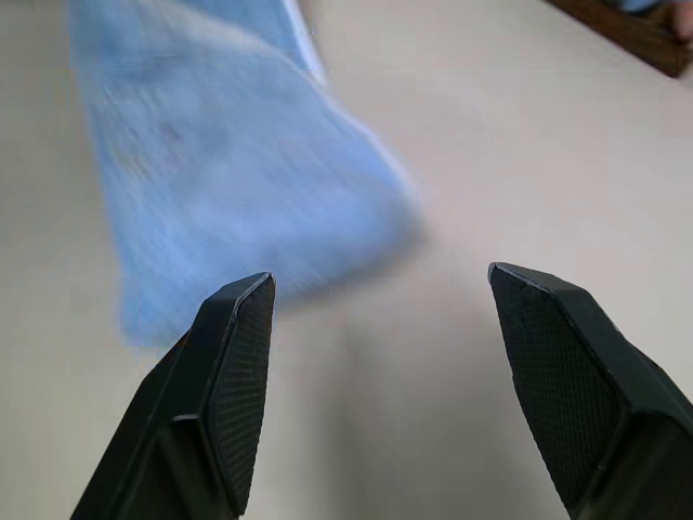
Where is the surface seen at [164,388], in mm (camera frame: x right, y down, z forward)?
(-26, 19, 62)

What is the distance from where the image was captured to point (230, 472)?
6.6cm

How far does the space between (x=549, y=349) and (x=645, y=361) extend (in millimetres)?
14

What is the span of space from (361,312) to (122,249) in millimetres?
98

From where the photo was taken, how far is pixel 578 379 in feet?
0.21

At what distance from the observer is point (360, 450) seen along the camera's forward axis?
127 millimetres

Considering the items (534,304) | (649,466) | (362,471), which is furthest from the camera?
(362,471)

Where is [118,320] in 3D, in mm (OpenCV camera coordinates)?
(-80, 22, 153)

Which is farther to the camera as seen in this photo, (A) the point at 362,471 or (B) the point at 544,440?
(A) the point at 362,471

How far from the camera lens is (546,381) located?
0.07 m

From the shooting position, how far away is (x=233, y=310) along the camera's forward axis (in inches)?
2.93

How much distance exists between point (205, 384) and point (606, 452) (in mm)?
58

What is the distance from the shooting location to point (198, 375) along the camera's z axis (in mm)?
63

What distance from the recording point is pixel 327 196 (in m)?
0.20

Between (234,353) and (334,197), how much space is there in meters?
0.13

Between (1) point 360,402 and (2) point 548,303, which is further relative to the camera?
(1) point 360,402

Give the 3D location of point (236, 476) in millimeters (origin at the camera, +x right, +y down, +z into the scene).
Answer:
(-17, 35, 68)

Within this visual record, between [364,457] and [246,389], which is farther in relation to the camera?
[364,457]

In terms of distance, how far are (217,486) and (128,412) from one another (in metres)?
0.02

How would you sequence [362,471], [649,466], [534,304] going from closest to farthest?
[649,466] < [534,304] < [362,471]

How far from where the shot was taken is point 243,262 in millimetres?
169

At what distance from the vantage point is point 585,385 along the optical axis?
6.4 centimetres
